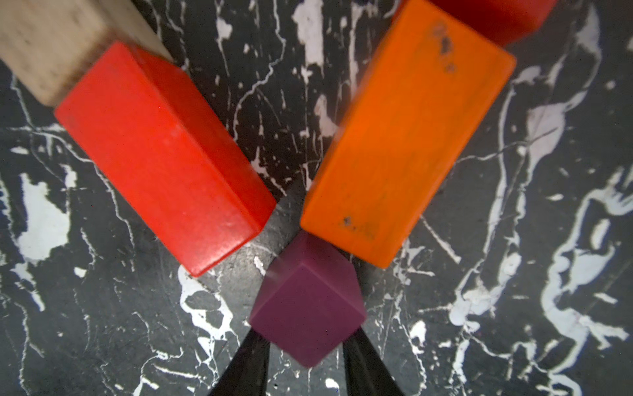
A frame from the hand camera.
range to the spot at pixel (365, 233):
6.4 cm
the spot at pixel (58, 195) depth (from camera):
9.9 cm
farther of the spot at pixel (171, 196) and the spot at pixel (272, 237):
the spot at pixel (272, 237)
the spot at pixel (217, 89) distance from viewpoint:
8.5 cm
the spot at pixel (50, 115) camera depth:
9.1 cm
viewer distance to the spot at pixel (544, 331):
10.4 cm
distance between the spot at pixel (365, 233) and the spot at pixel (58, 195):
13.4 cm
